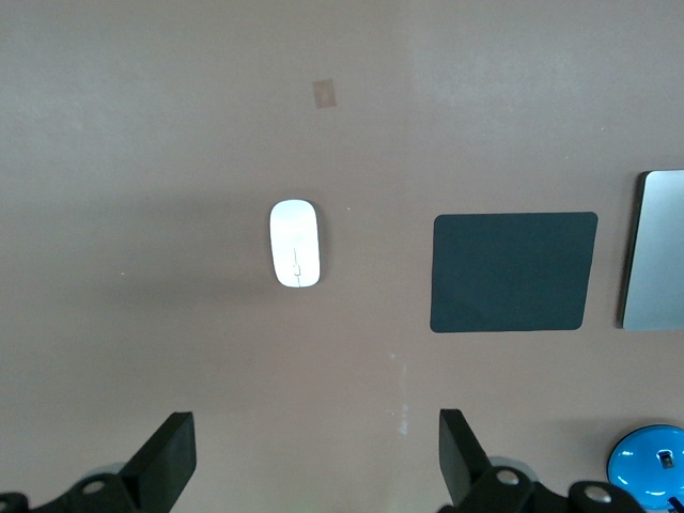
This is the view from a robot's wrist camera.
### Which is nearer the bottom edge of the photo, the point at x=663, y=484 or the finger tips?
the point at x=663, y=484

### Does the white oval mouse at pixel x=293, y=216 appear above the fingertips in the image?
yes

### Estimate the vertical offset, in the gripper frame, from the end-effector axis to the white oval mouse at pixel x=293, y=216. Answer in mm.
86 mm up

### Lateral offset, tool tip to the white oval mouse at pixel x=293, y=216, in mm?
54 mm to the left

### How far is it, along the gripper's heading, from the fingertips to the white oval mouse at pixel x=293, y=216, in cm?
about 35.2 cm

